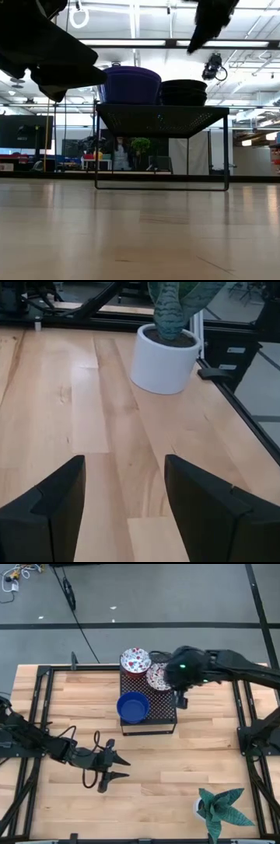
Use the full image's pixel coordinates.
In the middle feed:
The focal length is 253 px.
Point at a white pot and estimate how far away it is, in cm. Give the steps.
Location: (166, 356)
Edges: (134, 355), (193, 365)
Size in the image = √((193 − 134)² + (365 − 355)²) = 60 px
True size ≈ 8.8 cm
Depth = focal length × true size ÷ size in the image = 253 × 8.8 ÷ 60 = 37.1 cm
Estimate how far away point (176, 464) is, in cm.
9.5
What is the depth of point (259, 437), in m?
0.331
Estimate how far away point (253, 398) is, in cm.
209.1
